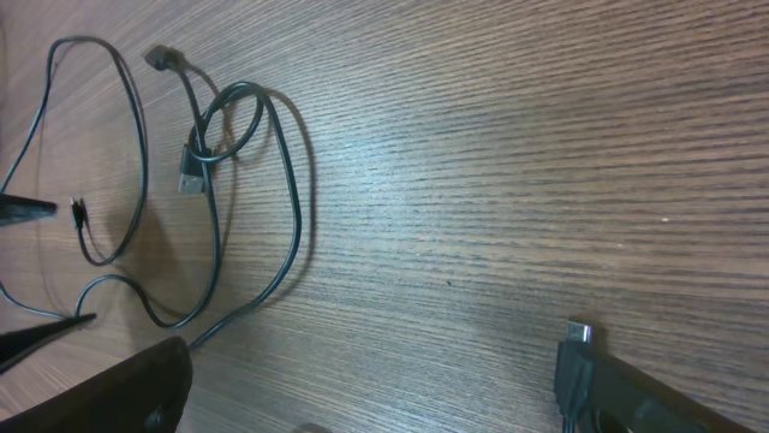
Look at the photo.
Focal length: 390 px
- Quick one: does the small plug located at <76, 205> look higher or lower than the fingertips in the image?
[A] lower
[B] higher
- B
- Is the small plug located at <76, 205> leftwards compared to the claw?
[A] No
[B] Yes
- B
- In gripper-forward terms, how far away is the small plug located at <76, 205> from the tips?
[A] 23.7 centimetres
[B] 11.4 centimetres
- A
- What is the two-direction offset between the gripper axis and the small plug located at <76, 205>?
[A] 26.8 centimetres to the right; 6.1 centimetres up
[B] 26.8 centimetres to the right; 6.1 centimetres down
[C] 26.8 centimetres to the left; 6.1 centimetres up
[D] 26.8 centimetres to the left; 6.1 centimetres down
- D
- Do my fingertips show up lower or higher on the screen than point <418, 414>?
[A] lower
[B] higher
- B
